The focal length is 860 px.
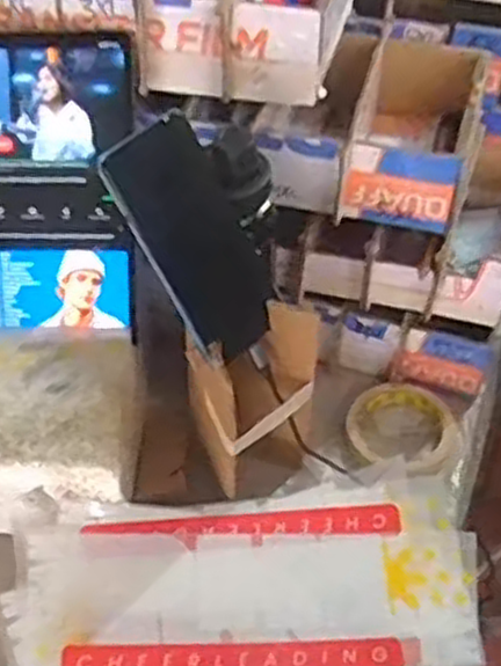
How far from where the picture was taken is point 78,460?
64.6cm

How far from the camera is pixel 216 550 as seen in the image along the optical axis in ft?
2.258

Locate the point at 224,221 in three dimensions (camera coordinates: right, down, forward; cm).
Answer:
(-1.9, -7.9, 63.8)

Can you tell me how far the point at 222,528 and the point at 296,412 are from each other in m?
0.113

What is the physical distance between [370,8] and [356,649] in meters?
0.571

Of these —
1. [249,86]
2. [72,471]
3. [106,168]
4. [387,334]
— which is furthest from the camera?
[387,334]

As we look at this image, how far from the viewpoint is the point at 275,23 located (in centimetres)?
68.2

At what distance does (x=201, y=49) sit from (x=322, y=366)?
0.314m

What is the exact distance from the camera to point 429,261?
747mm

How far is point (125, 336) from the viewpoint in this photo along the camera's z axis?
73.8cm

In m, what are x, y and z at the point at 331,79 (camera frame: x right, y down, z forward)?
(0.070, -0.222, 0.804)

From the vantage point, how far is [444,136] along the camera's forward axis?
80.7 cm

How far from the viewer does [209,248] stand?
63.1 centimetres

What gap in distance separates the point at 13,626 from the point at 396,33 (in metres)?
0.620

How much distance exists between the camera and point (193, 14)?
27.26 inches

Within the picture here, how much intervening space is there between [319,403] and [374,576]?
8.15 inches

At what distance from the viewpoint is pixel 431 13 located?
33.47 inches

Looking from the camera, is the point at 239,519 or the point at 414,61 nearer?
the point at 239,519

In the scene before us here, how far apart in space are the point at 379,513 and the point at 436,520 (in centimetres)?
4.8

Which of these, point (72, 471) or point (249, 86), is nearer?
point (72, 471)

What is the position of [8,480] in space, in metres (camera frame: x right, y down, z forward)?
(-0.188, 0.114, 0.655)

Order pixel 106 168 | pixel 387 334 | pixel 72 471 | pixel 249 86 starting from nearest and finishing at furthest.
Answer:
pixel 106 168
pixel 72 471
pixel 249 86
pixel 387 334

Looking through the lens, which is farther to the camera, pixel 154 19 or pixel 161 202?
pixel 154 19
